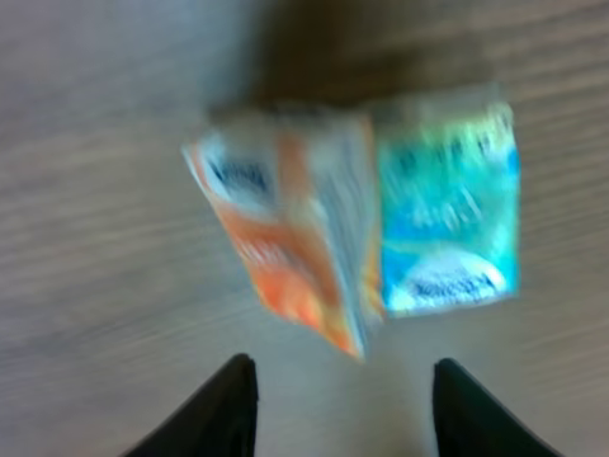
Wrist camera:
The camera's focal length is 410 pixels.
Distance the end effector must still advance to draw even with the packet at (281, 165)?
About 0.026 metres

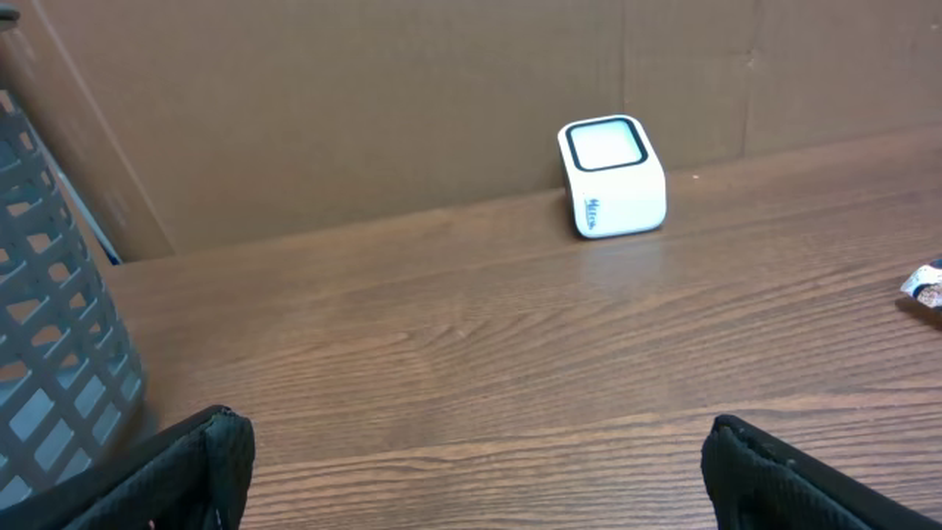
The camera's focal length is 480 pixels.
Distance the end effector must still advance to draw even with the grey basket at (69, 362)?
About 0.155 metres

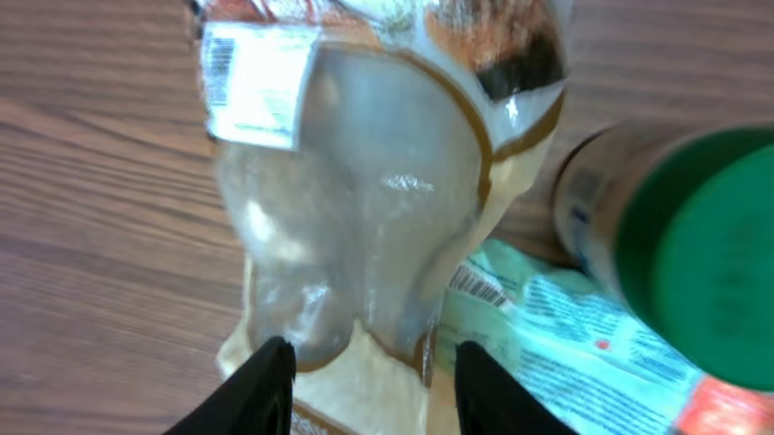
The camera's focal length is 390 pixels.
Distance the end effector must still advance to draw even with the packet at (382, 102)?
About 0.050 metres

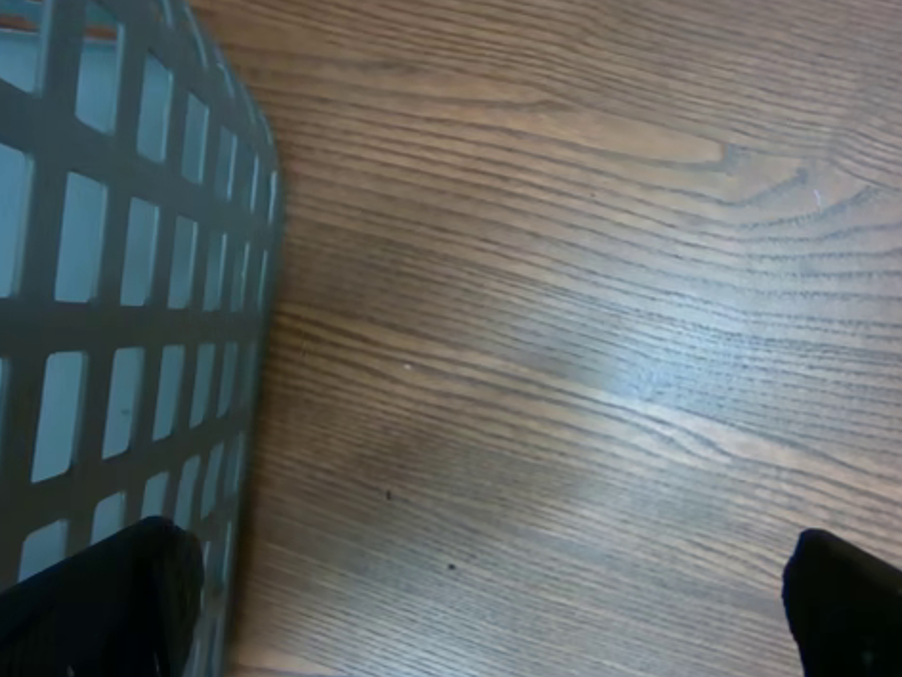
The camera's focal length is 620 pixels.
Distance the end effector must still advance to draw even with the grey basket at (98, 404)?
About 0.054 metres

